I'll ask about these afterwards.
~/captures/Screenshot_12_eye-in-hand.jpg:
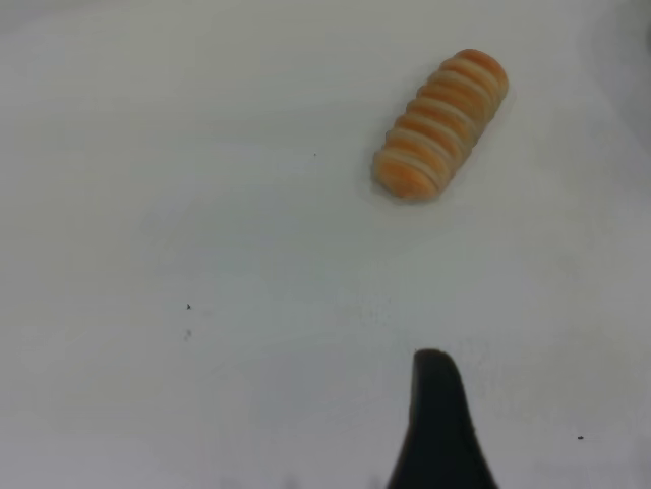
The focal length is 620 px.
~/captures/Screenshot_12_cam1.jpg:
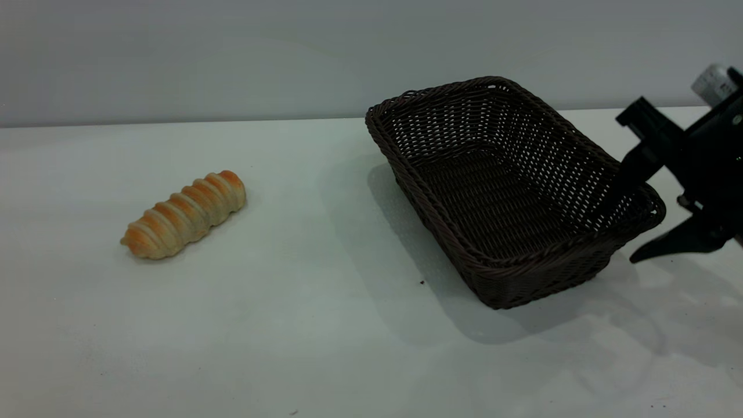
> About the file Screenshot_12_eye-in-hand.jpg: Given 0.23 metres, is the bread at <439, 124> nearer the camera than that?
no
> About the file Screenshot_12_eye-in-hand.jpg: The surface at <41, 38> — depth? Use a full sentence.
Looking through the camera, the surface at <41, 38> is about 0.574 metres away.
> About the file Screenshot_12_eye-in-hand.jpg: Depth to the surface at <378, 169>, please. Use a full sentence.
From the lens, the surface at <378, 169> is about 0.497 metres away.
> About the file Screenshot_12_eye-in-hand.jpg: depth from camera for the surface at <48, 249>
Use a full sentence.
Relative to the camera, the surface at <48, 249> sits at a depth of 0.494 metres.
